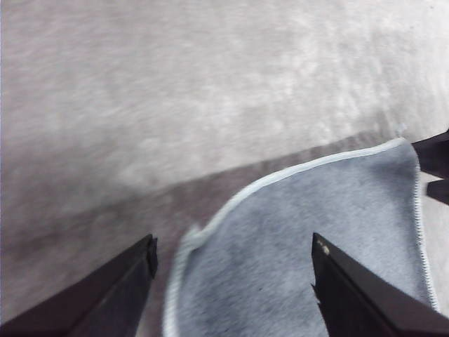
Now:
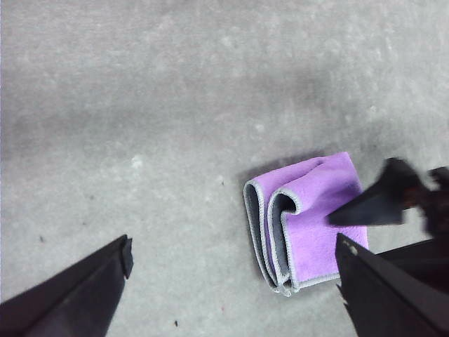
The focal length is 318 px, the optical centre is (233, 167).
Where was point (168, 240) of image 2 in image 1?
out of view
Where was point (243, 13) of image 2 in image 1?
[164, 106]
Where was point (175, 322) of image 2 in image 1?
out of view
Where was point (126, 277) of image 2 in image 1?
on the gripper
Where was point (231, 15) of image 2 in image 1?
[138, 113]
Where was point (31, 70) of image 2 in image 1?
out of view
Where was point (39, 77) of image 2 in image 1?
out of view
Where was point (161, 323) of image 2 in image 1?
out of view
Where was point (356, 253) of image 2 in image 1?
on the gripper
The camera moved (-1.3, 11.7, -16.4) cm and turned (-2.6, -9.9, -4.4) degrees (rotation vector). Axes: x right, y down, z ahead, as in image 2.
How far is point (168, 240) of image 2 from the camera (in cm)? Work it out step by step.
Match in image 1: out of view, so can't triangulate
Estimated depth ≈ 27.1 cm
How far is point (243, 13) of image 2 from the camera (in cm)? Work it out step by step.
Match in image 1: (164, 106)
Lens distortion: small
Without the rotation = (164, 106) rotated by (2.6, 9.9, 4.4) degrees = (225, 89)
Shift in y = 89 - 13 = 76 px
Pixels from centre = 89 - 167 = -78 px
Depth = (focal length · move down - pixels from centre · move ahead) / shift = (318 · 11.7 - (-78) · (-16.4)) / 76 = (3720.6 - 1279.2) / 76 = 2441.4 / 76 = 32.1 cm
